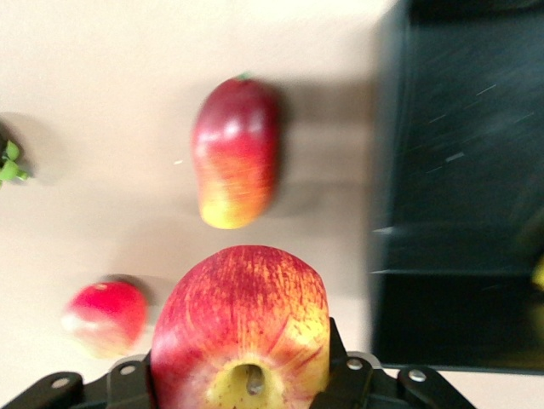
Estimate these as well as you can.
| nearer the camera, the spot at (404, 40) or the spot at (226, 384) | the spot at (226, 384) |
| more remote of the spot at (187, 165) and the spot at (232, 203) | the spot at (187, 165) |
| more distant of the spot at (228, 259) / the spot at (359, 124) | the spot at (359, 124) |
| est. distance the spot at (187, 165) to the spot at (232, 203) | 74 mm |
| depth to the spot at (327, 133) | 271 mm |
